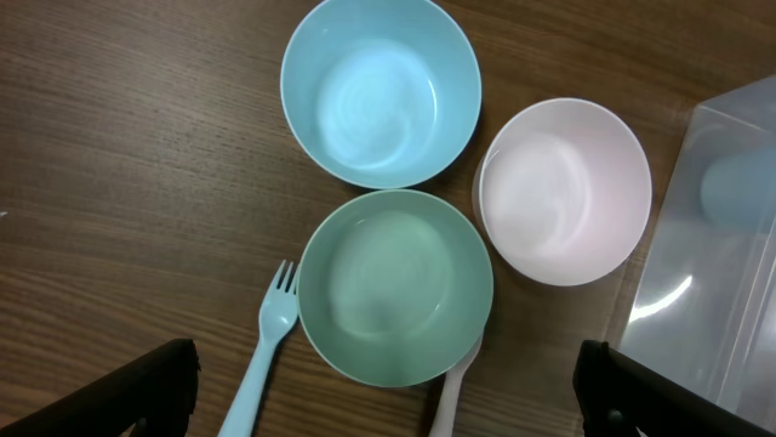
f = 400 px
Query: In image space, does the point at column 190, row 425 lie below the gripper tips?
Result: yes
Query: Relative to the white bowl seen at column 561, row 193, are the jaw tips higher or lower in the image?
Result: lower
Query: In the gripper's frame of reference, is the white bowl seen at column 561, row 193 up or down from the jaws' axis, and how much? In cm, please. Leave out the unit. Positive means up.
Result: -4.0
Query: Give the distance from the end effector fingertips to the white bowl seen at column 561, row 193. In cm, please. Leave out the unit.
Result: 24.5
